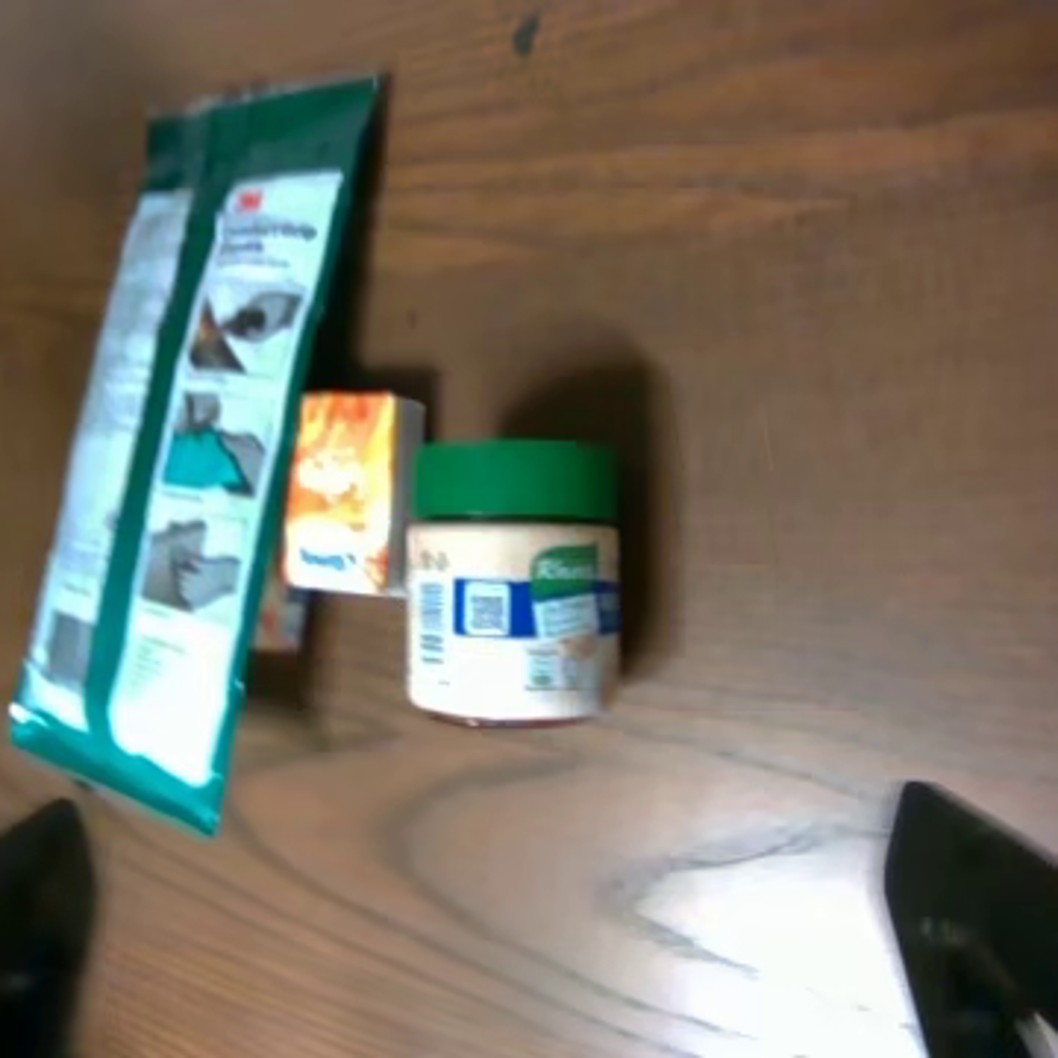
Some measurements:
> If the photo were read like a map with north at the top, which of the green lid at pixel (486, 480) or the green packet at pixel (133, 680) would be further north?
The green lid.
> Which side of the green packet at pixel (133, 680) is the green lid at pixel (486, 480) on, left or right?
Right.
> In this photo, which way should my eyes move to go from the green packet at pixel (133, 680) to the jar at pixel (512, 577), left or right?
Right.
